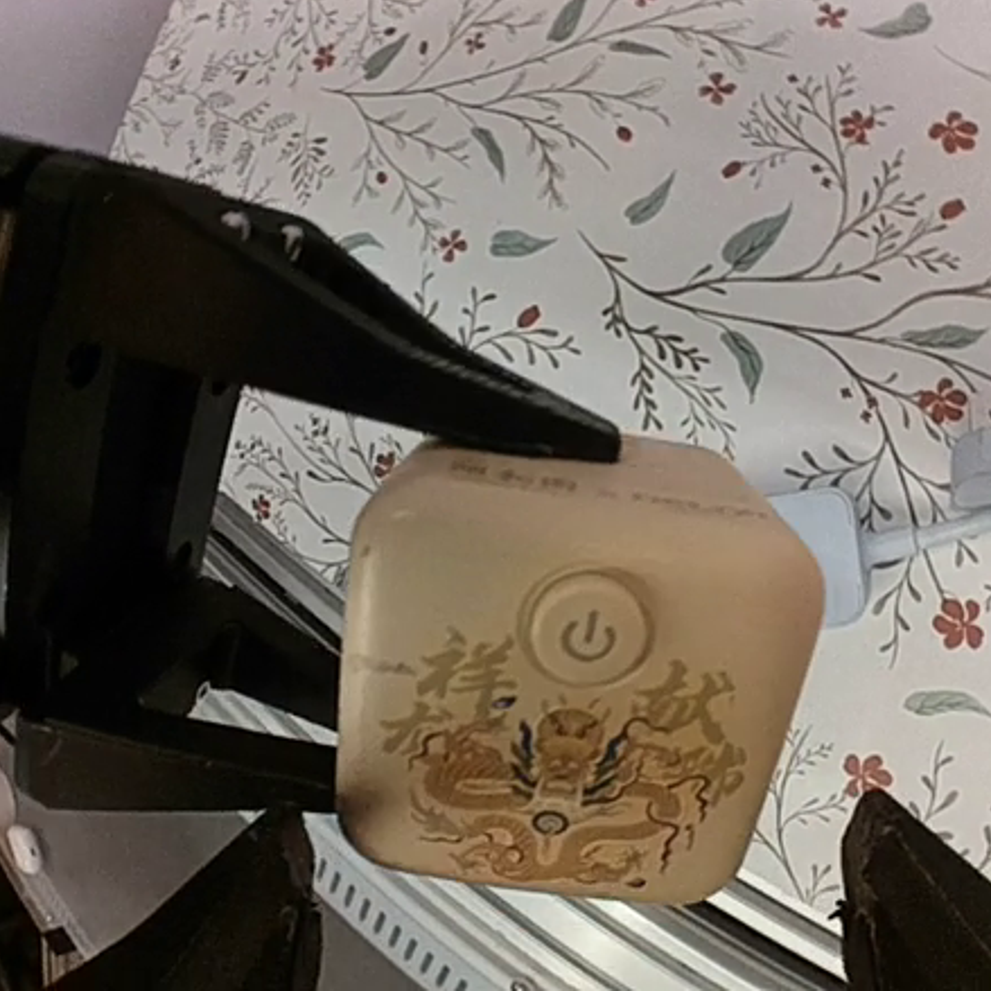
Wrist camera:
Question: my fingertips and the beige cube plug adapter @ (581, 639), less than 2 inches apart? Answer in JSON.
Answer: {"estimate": true}

